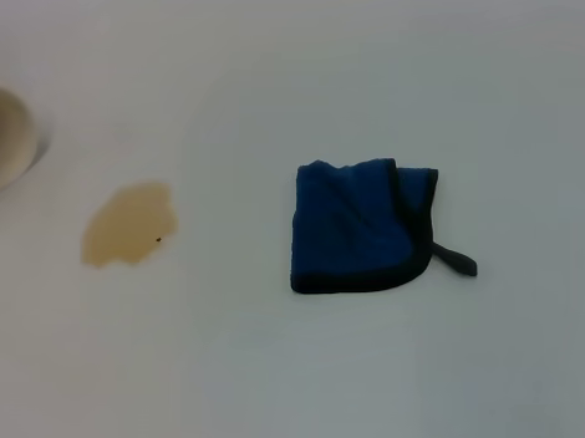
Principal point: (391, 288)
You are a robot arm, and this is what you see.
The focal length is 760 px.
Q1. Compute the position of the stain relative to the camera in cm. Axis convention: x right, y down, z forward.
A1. (-20.6, -5.1, 59.9)

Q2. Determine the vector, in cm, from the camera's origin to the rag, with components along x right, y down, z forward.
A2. (-2.3, -4.7, 57.8)

